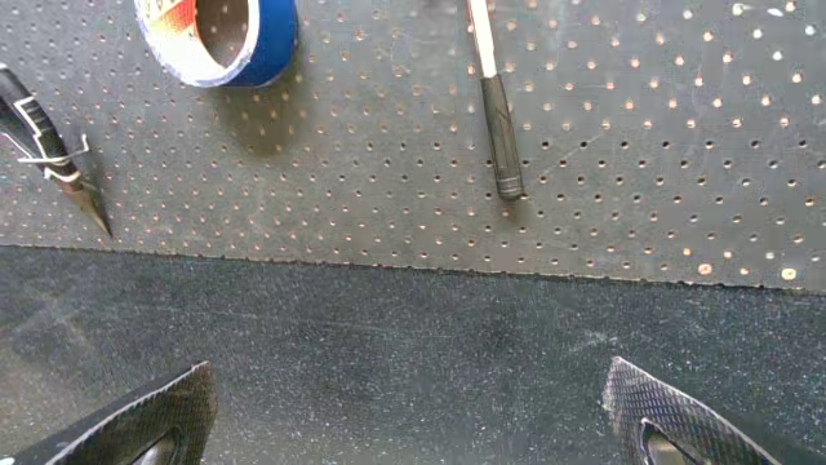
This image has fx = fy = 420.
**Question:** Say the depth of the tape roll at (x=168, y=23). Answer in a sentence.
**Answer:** The range from the camera to the tape roll at (x=168, y=23) is 28.9 cm.

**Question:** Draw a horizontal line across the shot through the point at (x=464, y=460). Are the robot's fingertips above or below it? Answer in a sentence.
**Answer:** In the shot, the robot's fingertips are above the point at (x=464, y=460).

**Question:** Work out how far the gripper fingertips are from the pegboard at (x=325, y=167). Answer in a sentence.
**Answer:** The gap between the jaw tips and the pegboard at (x=325, y=167) is about 26.7 cm.

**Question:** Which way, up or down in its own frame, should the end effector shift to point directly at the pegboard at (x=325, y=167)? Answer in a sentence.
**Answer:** In the end effector's frame, pointing straight at the pegboard at (x=325, y=167) requires the gripper to move down.

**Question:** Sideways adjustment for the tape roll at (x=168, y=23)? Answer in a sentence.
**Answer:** The side offset from the fingertips to the tape roll at (x=168, y=23) works out to 17.2 cm to the left.

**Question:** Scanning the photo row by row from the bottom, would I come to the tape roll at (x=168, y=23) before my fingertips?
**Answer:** No.

